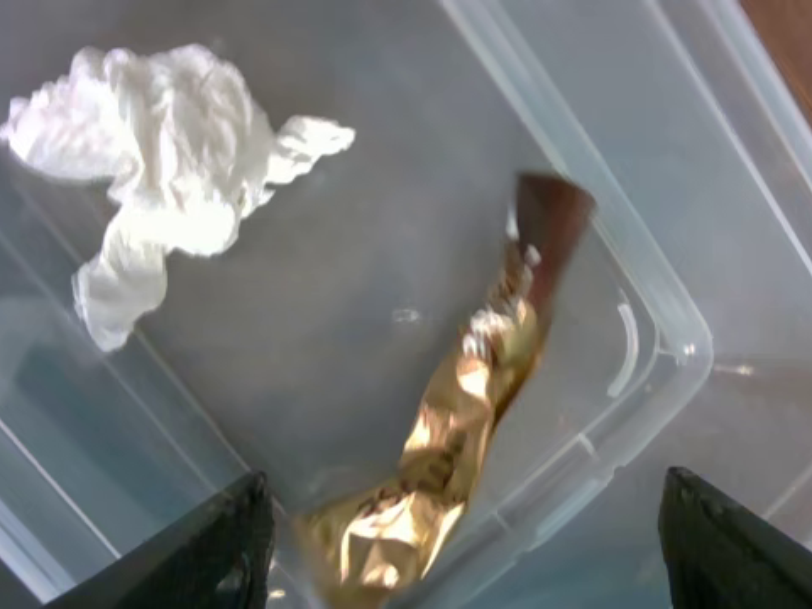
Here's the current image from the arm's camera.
the gold foil wrapper offset from gripper (L/R) (inches) ... left: 1
pre-approach fingertip alignment for the white tissue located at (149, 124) (inches) ... left: 4; up: 2
fingers-to-gold foil wrapper vertical offset, gripper frame (inches) ... down: 3
fingertips to the white tissue along approach axis (inches) ... 4
